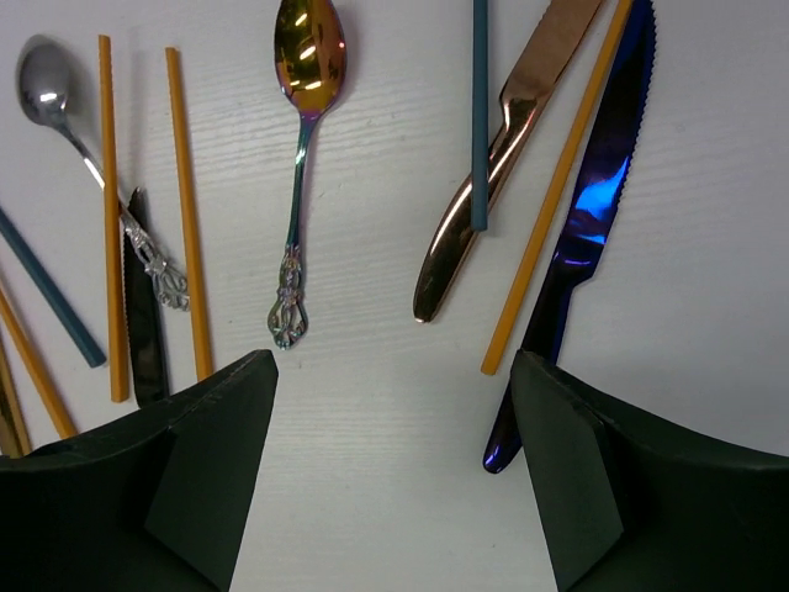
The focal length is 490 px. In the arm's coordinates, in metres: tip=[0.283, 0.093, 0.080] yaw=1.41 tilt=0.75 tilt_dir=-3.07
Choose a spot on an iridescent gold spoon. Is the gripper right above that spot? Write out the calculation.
Iridescent gold spoon: at (310, 54)
Spot straight below the gripper: (428, 317)
Gap right in the picture: about -0.047 m
Gap up in the picture: about 0.112 m
Picture right, in the arm's axes = (cos(yaw), sin(yaw)) = (cos(1.41), sin(1.41)) = (0.160, 0.987)
Picture up, in the arm's axes = (-sin(yaw), cos(yaw)) = (-0.987, 0.160)
Move = gap right * picture right + gap up * picture up = -0.047 * (0.160, 0.987) + 0.112 * (-0.987, 0.160) = (-0.118, -0.028) m
New position = tip + move = (0.283, 0.093) + (-0.118, -0.028) = (0.165, 0.065) m
Length of the move = sqrt((-0.118)^2 + (-0.028)^2) = 0.121 m
Lined up (within 0.02 m)? 0.121 >= 0.02, so no
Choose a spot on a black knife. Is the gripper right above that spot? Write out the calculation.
Black knife: at (146, 345)
Spot straight below the gripper: (428, 317)
Gap right in the picture: about -0.152 m
Gap up in the picture: about -0.021 m
Picture right, in the arm's axes = (cos(yaw), sin(yaw)) = (cos(1.41), sin(1.41)) = (0.160, 0.987)
Picture up, in the arm's axes = (-sin(yaw), cos(yaw)) = (-0.987, 0.160)
Move = gap right * picture right + gap up * picture up = -0.152 * (0.160, 0.987) + (-0.021) * (-0.987, 0.160) = (-0.004, -0.153) m
New position = tip + move = (0.283, 0.093) + (-0.004, -0.153) = (0.279, -0.060) m
Length of the move = sqrt((-0.004)^2 + (-0.153)^2) = 0.153 m
Lined up (within 0.02 m)? 0.153 >= 0.02, so no
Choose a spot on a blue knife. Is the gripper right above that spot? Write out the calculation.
Blue knife: at (591, 196)
Spot straight below the gripper: (428, 317)
Gap right in the picture: about 0.068 m
Gap up in the picture: about 0.054 m
Picture right, in the arm's axes = (cos(yaw), sin(yaw)) = (cos(1.41), sin(1.41)) = (0.160, 0.987)
Picture up, in the arm's axes = (-sin(yaw), cos(yaw)) = (-0.987, 0.160)
Move = gap right * picture right + gap up * picture up = 0.068 * (0.160, 0.987) + 0.054 * (-0.987, 0.160) = (-0.042, 0.076) m
New position = tip + move = (0.283, 0.093) + (-0.042, 0.076) = (0.241, 0.169) m
Length of the move = sqrt((-0.042)^2 + 0.076^2) = 0.087 m
Lined up (within 0.02 m)? 0.087 >= 0.02, so no
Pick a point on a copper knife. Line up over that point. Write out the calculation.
Copper knife: at (530, 74)
Spot straight below the gripper: (428, 317)
Gap right in the picture: about 0.043 m
Gap up in the picture: about 0.104 m
Picture right, in the arm's axes = (cos(yaw), sin(yaw)) = (cos(1.41), sin(1.41)) = (0.160, 0.987)
Picture up, in the arm's axes = (-sin(yaw), cos(yaw)) = (-0.987, 0.160)
Move = gap right * picture right + gap up * picture up = 0.043 * (0.160, 0.987) + 0.104 * (-0.987, 0.160) = (-0.096, 0.059) m
New position = tip + move = (0.283, 0.093) + (-0.096, 0.059) = (0.187, 0.152) m
Length of the move = sqrt((-0.096)^2 + 0.059^2) = 0.113 m
Lined up to begin with (within 0.02 m)? 0.113 >= 0.02, so no
